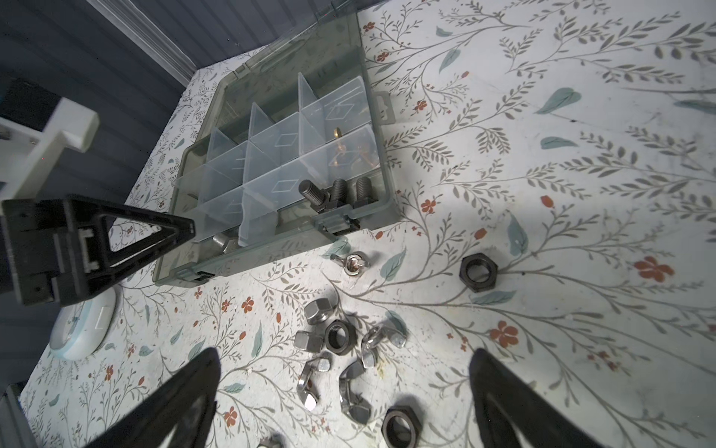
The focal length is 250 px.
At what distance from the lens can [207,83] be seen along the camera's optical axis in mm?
574

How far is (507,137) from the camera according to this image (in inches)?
8.57

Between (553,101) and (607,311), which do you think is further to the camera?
(553,101)

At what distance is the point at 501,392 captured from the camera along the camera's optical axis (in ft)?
0.25

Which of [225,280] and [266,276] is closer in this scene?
[266,276]

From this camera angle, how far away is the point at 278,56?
17.97 inches

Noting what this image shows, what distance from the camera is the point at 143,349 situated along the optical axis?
33.4cm

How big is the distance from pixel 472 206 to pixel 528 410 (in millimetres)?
165

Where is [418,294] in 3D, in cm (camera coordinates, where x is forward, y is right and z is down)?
(20.4, 5.9, 5.7)

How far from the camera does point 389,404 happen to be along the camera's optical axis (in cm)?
18.6

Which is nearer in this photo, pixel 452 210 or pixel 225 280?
pixel 452 210

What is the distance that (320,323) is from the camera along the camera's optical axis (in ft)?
0.77

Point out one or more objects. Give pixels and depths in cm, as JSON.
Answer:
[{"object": "bench", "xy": [542, 194], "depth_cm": 18.9}, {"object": "nuts", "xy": [360, 413], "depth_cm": 18.6}, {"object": "containers", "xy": [278, 249], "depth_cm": 25.5}]

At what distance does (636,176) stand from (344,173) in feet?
0.71

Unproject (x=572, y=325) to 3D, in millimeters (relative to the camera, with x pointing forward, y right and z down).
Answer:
(156, 141, 61)

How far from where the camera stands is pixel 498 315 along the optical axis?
0.17m

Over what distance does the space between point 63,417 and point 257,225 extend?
16.31 inches

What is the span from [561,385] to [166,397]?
0.20 meters
